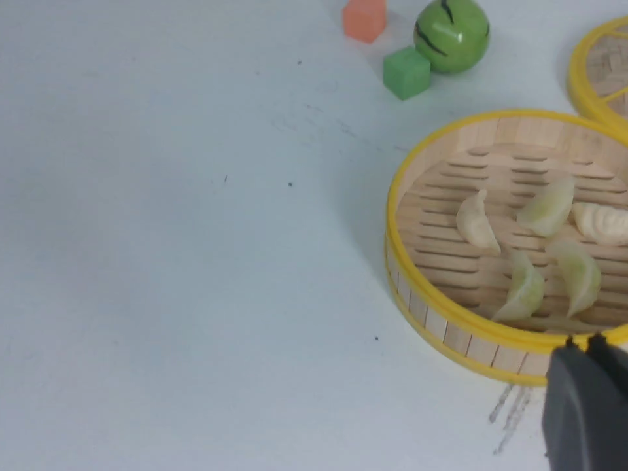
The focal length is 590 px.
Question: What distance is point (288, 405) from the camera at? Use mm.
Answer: 432 mm

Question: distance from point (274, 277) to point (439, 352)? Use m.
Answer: 0.152 m

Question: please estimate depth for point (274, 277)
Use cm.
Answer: 50.3 cm

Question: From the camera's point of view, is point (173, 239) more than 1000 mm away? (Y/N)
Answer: N

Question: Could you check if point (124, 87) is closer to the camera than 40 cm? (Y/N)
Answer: N

